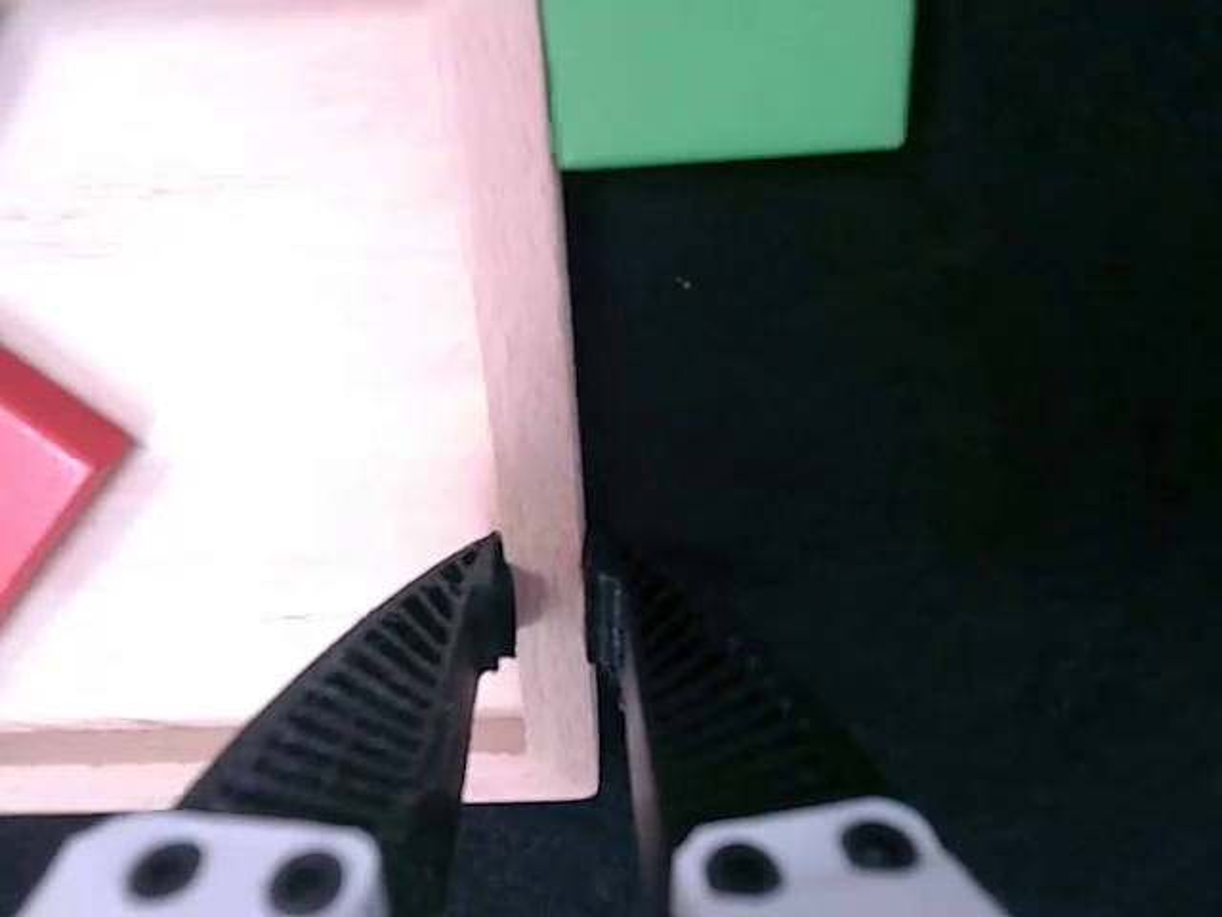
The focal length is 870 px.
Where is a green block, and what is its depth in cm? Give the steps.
Pixel: (726, 79)
Edges: (548, 85), (909, 85)
Size in the image = 909 - 548 = 361 px
True size ~ 4.1 cm
Distance = focal length * true size / size in the image = 870 * 4.1 / 361 = 9.9 cm
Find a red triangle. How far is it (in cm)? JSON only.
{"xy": [39, 480], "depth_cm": 12.4}
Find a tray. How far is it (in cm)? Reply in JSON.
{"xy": [526, 383], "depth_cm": 11.7}
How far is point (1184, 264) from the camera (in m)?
0.107
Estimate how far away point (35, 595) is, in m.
0.146
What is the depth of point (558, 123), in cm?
10.2
